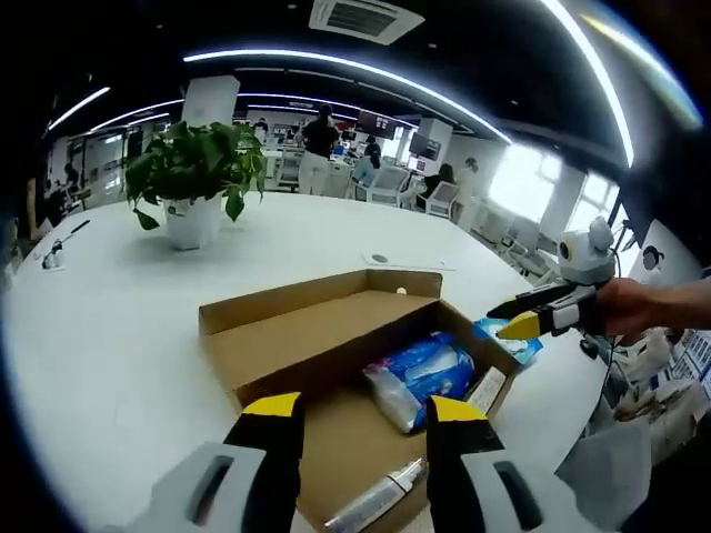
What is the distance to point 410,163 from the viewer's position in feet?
10.728

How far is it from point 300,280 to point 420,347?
260 mm

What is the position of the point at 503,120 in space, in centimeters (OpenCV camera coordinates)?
(286.0, -351.9, 326.3)

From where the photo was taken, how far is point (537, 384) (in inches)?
13.40

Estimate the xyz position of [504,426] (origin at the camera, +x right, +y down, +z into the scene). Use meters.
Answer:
(0.205, 0.203, 0.257)

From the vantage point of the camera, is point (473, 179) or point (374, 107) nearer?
point (473, 179)

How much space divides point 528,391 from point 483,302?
27.4 centimetres

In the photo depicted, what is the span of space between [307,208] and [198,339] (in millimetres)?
663

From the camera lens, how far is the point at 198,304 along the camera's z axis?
31.0 cm

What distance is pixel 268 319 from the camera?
0.312 metres

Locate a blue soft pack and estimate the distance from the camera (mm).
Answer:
(417,372), 249 mm

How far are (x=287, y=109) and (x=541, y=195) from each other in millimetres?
6139

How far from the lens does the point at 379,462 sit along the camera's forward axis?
0.197 m

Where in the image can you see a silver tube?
(376,509)

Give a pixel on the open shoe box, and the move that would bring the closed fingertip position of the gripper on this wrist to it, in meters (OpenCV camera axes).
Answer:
(291, 347), offset (-0.070, 0.006, 0.093)

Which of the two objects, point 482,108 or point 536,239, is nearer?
point 536,239

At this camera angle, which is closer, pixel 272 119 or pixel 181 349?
pixel 181 349

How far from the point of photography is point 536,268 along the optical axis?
229.9cm

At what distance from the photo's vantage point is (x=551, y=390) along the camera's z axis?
1.087 feet

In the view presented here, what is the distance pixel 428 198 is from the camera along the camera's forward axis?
280.6 cm
